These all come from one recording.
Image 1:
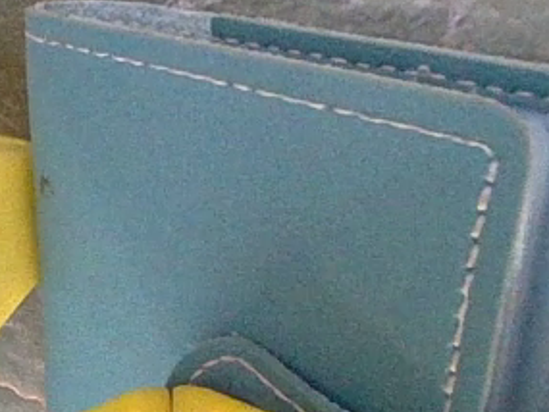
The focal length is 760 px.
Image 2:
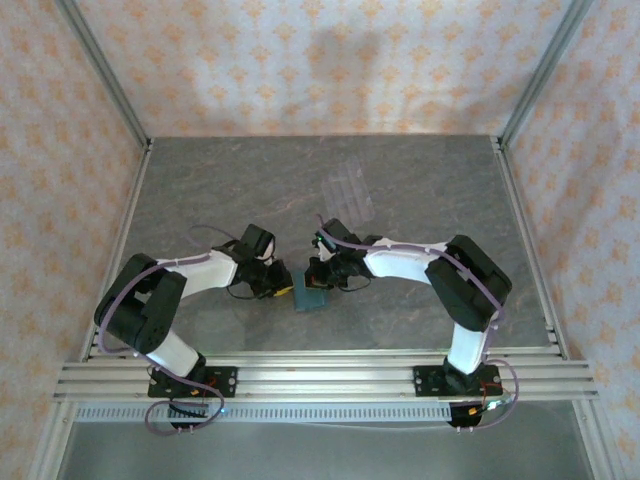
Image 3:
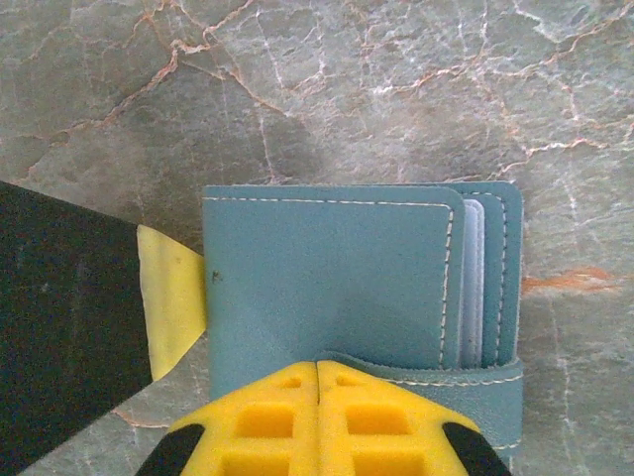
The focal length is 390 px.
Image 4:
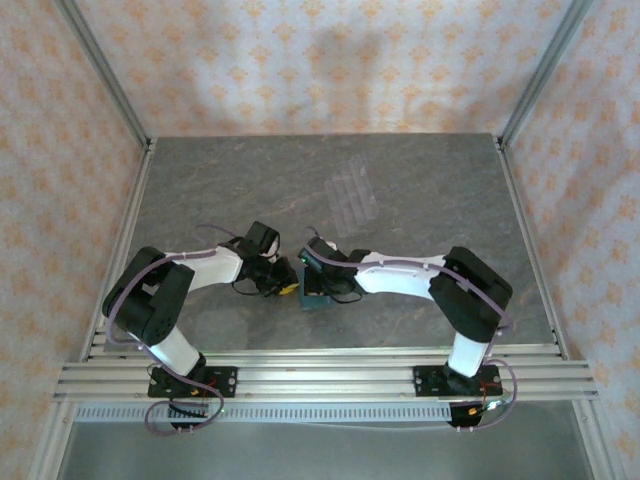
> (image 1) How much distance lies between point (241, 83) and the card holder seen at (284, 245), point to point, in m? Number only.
0.018
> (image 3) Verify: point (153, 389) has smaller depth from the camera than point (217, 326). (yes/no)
no
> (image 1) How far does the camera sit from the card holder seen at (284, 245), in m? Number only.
0.084
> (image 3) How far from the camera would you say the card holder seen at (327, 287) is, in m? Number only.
0.091
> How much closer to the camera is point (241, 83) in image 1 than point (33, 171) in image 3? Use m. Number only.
0.059
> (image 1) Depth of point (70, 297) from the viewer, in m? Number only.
0.109
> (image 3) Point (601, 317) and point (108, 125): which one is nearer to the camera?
point (601, 317)
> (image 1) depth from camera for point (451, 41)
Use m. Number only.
0.086
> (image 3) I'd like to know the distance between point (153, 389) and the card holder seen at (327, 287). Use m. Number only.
0.083
